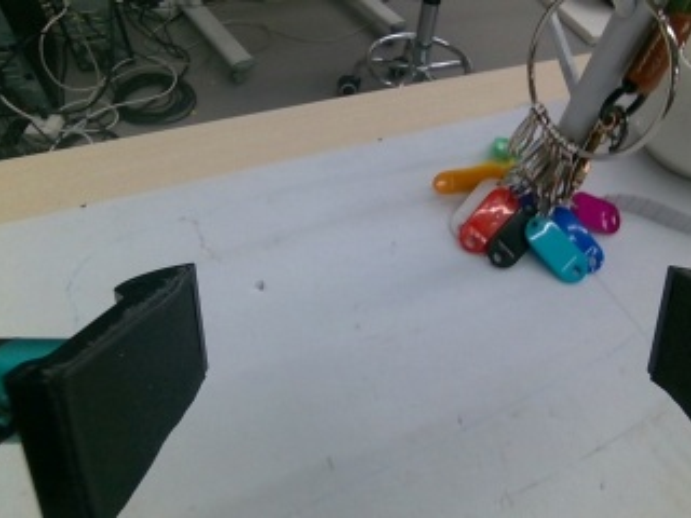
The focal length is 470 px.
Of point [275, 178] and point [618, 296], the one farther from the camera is point [275, 178].
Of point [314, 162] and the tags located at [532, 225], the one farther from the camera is point [314, 162].
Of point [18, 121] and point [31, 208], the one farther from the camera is point [18, 121].
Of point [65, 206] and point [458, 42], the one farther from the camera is point [458, 42].
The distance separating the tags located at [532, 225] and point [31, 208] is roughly 31.2 cm.
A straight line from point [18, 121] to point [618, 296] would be 143.4 cm long.
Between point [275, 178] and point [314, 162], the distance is 3.0 cm.
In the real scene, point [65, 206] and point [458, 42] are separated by 165.3 cm, point to point.
